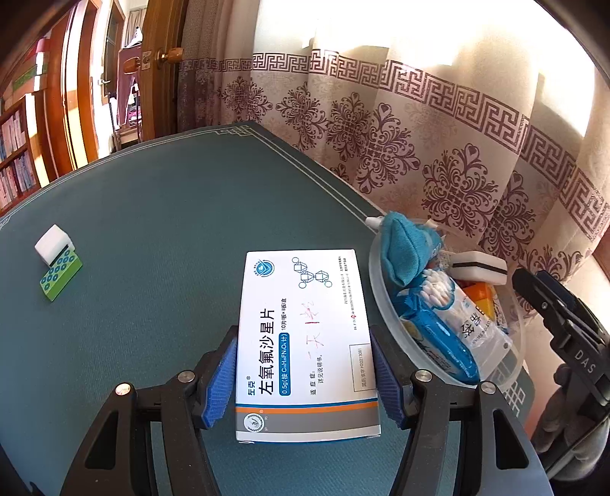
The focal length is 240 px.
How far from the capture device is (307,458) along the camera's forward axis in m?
0.123

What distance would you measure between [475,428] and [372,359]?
0.191 ft

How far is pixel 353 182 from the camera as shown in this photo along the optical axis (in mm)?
365

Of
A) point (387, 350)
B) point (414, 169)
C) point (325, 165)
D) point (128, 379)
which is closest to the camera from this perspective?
point (387, 350)

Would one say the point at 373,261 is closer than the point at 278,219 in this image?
Yes

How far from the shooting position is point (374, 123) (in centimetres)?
27.9

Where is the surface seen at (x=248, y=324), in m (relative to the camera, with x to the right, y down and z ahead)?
(-0.028, 0.027, 0.108)

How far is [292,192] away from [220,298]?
0.189 m

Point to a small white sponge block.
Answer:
[53,244]

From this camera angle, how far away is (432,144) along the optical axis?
26.7cm

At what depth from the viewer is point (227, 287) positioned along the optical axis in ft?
0.659

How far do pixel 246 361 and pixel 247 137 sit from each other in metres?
0.475

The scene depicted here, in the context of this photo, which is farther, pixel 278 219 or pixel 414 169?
pixel 414 169

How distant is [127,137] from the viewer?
80.74 inches

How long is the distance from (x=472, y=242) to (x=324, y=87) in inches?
13.25

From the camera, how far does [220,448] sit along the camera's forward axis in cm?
11.6

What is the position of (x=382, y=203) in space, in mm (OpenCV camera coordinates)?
(127, -109, 370)

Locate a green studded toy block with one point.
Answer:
(61,276)

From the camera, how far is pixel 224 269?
0.699ft
